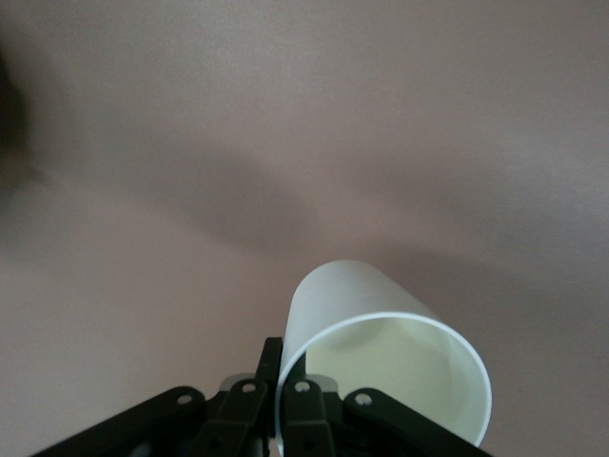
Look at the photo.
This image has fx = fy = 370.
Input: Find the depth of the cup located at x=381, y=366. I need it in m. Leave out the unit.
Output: 0.203
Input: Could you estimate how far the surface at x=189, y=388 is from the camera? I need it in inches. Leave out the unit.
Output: 4.6
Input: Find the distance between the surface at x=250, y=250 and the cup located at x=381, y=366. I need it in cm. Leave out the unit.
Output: 15.4
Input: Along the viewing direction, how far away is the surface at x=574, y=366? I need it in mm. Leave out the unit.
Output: 304
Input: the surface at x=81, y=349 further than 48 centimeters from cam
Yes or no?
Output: No
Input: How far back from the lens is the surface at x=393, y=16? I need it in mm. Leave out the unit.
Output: 248
